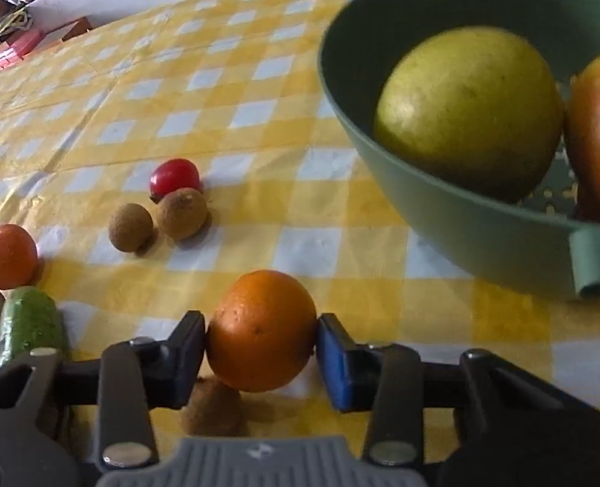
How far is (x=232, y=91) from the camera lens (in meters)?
0.326

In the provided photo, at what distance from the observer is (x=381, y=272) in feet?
0.648

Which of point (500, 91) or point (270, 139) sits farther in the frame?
point (270, 139)

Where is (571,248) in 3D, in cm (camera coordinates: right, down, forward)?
(6.5, 0.2, 9.4)

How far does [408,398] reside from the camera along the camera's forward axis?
7.6cm

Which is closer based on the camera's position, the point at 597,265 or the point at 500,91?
the point at 597,265

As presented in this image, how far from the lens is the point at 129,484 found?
0.049 meters

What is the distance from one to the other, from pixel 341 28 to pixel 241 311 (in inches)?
5.25

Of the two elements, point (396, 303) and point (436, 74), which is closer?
point (436, 74)

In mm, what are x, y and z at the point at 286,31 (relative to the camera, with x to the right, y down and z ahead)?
(-9, -183, 363)

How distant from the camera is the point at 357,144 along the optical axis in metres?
0.138

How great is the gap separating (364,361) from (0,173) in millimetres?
424

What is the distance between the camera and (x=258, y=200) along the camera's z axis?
0.245 metres

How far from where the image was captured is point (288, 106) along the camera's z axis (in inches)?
11.54

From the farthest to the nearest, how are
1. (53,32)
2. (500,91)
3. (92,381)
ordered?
(53,32)
(500,91)
(92,381)

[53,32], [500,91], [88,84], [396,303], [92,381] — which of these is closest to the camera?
[92,381]

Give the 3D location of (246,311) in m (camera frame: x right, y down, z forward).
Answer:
(-0.015, 0.019, 0.126)

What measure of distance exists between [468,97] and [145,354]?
0.356 ft

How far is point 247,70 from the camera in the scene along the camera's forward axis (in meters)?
0.339

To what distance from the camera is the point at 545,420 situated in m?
0.061

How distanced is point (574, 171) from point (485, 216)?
0.169ft

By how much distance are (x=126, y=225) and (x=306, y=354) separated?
0.151 m

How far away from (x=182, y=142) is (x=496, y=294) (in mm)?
226
